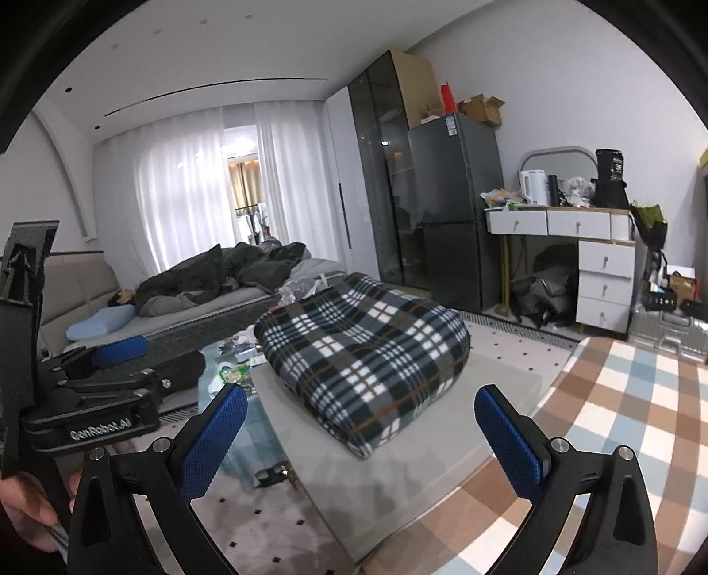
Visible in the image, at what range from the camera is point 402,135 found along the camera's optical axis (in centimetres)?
180.7

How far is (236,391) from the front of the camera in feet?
0.31

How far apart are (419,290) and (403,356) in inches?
77.67

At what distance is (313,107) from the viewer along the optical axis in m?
2.53

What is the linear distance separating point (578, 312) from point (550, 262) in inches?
17.38

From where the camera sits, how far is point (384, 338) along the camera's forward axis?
1.059ft

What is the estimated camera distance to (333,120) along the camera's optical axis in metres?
2.44

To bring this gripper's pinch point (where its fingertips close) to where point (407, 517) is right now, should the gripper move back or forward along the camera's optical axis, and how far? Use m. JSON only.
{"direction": "forward", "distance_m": 0.076}

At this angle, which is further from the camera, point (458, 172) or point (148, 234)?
point (148, 234)

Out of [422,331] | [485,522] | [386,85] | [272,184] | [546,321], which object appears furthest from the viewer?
[272,184]

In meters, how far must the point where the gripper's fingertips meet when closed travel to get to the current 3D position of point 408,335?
0.19

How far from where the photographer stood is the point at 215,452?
74mm

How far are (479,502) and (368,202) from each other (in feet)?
8.25

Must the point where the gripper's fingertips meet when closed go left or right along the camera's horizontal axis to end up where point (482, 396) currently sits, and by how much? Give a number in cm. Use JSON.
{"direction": "right", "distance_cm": 4.9}

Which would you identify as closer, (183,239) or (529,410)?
(529,410)

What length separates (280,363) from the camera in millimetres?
338

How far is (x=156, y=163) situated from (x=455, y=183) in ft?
8.72

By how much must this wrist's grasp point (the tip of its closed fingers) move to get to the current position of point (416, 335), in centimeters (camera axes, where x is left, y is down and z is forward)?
(-6.3, -0.1, 17.9)

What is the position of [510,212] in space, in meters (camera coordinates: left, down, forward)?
(-0.829, -0.507, 1.281)

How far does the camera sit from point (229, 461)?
57.3 centimetres

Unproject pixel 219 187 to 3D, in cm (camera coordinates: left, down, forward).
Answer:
(138.5, -114.4, 222.2)

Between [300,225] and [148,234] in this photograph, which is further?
[300,225]

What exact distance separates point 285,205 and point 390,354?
2.71m

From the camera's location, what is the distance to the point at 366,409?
25.9cm

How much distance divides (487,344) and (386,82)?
7.050 ft

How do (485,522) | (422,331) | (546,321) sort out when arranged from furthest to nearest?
(546,321)
(422,331)
(485,522)

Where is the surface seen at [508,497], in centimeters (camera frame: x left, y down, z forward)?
(-15.8, 20.7, 20.2)
